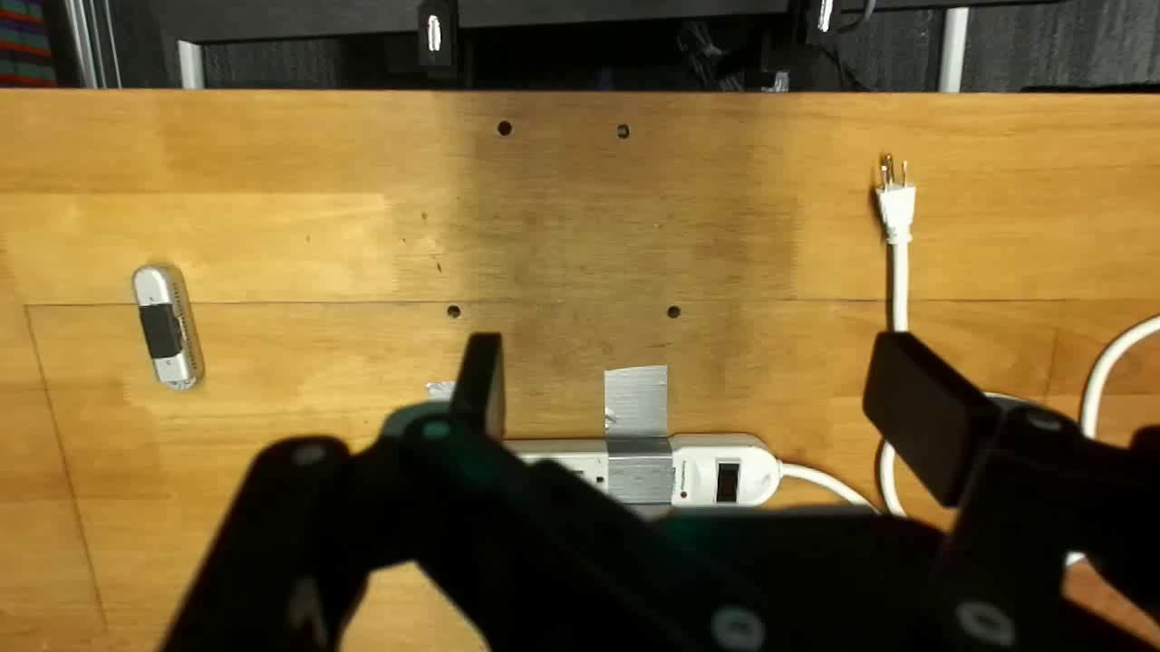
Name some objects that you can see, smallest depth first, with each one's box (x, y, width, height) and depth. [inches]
white power strip: [506, 434, 274, 73], 19.1 in
gray duct tape: [607, 436, 68, 68], 19.2 in
gray duct tape: [426, 381, 29, 20], 19.6 in
gray duct tape: [604, 365, 64, 72], 19.7 in

